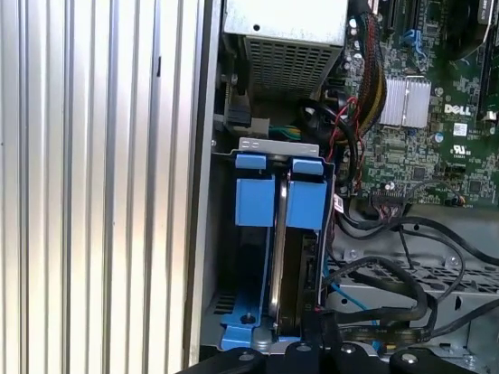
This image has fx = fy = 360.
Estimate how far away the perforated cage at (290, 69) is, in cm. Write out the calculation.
Physical span ≈ 4.9 cm
Edges: (251, 66), (327, 73)
Apparent span = √((327 - 251)² + (73 - 66)²) = 76 px
Distance = focal length × physical span / apparent span = 360 × 4.9 / 76 = 23.2 cm
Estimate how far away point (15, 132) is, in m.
0.324
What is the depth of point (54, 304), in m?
0.340
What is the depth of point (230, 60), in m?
0.207
